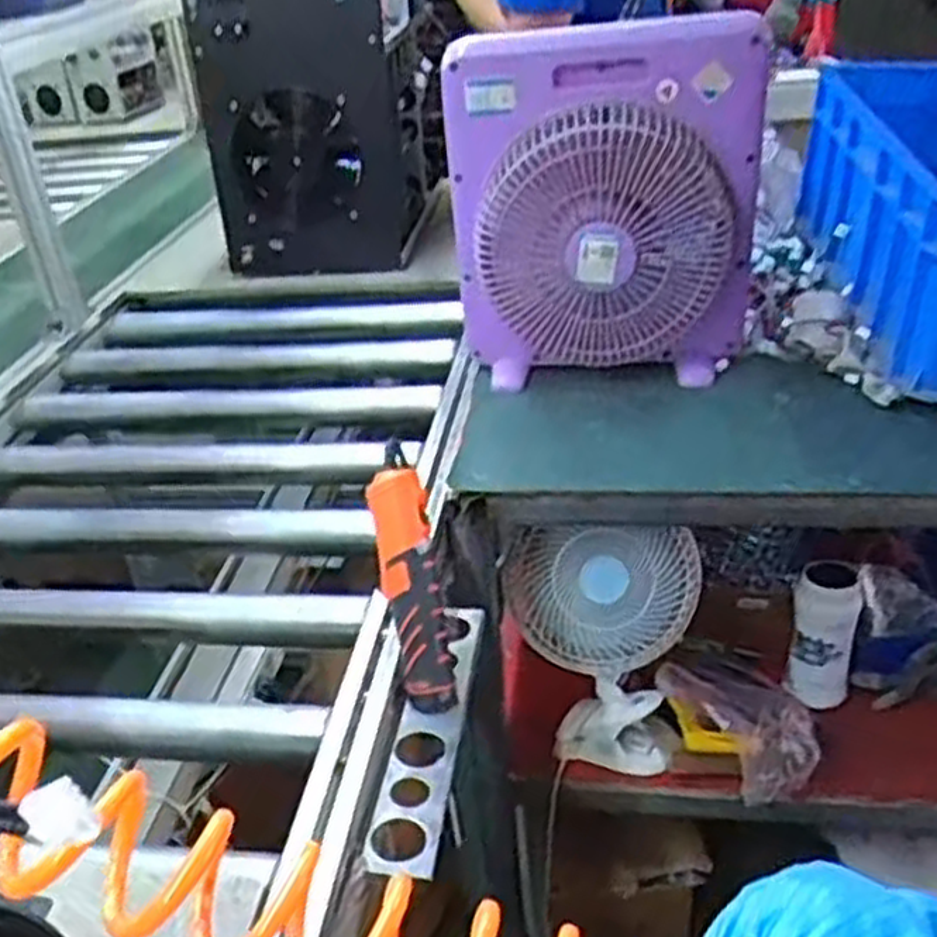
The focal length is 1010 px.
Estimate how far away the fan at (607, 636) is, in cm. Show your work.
Edges: (611, 525), (613, 773)
Physical size across the line of sight ≈ 28.9 cm
Apparent size = √((613 - 611)² + (773 - 525)²) = 248 px
Distance = focal length · physical size / apparent size = 1010 · 28.9 / 248 = 117.7 cm
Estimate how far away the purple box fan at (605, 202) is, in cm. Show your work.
Edges: (681, 15), (684, 387)
Physical size across the line of sight ≈ 38.8 cm
Apparent size = √((684 - 681)² + (387 - 15)²) = 372 px
Distance = focal length · physical size / apparent size = 1010 · 38.8 / 372 = 105.3 cm
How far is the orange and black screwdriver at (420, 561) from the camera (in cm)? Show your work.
Edges: (389, 442), (448, 711)
Physical size across the line of sight ≈ 22.1 cm
Apparent size = √((448 - 389)² + (711 - 442)²) = 275 px
Distance = focal length · physical size / apparent size = 1010 · 22.1 / 275 = 81.2 cm
